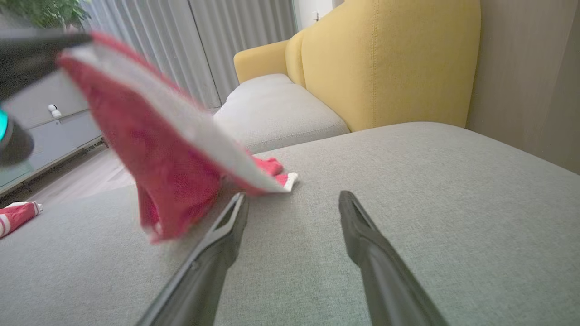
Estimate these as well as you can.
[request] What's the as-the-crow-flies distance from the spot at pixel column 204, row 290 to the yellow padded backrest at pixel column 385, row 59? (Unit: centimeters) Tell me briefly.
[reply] Approximately 63.6cm.
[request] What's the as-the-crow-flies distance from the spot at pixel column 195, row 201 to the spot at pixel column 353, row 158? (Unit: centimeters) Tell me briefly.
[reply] Approximately 24.7cm.
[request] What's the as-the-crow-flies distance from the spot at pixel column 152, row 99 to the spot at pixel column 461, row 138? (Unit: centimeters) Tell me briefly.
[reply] Approximately 45.2cm.
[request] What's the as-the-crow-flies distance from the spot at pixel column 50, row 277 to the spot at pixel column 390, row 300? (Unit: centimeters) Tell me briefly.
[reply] Approximately 38.7cm.
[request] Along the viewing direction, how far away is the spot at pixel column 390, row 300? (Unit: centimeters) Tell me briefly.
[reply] Approximately 6.0cm.
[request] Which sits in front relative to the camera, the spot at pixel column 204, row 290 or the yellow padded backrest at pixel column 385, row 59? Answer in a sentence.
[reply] The spot at pixel column 204, row 290 is closest.
